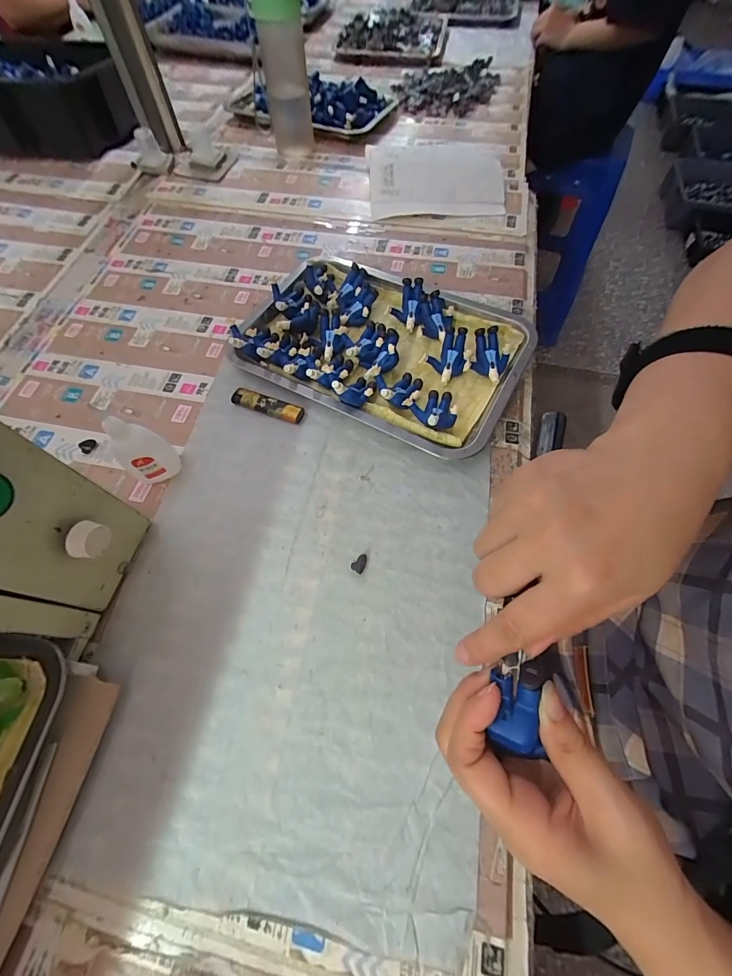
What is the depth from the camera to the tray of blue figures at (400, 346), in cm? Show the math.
Opposite edges: (232, 325), (489, 440)
True span across the view ≈ 32.2 cm
Apparent span = √((489 − 232)² + (440 − 325)²) = 282 px
Focal length ≈ 370 px
Distance = focal length × true span ÷ apparent span = 370 × 32.2 ÷ 282 = 42.2 cm
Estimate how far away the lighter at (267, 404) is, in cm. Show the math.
Opposite edges: (232, 394), (303, 418)
True span across the view ≈ 8.1 cm
Apparent span = √((303 − 232)² + (418 − 394)²) = 75 px
Distance = focal length × true span ÷ apparent span = 370 × 8.1 ÷ 75 = 40.0 cm
